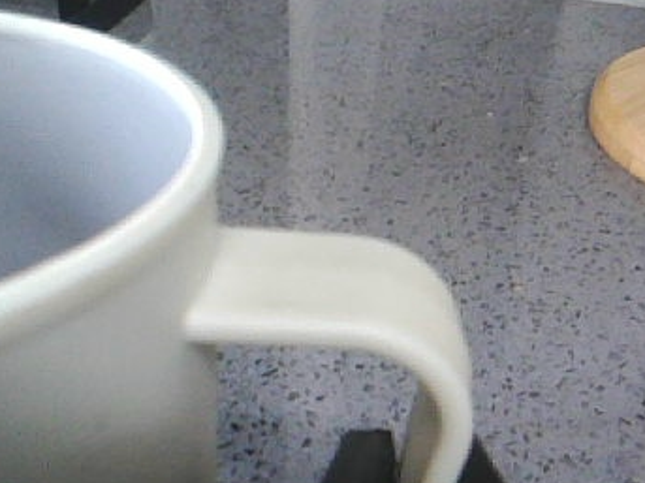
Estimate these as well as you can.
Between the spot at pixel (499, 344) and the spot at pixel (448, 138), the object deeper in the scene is the spot at pixel (448, 138).
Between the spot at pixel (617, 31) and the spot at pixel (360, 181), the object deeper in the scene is the spot at pixel (617, 31).
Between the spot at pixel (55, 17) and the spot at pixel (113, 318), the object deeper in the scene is the spot at pixel (55, 17).
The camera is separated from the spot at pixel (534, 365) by twenty-one centimetres.
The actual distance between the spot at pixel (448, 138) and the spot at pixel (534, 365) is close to eleven centimetres.
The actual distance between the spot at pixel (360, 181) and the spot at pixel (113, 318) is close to twenty-one centimetres.
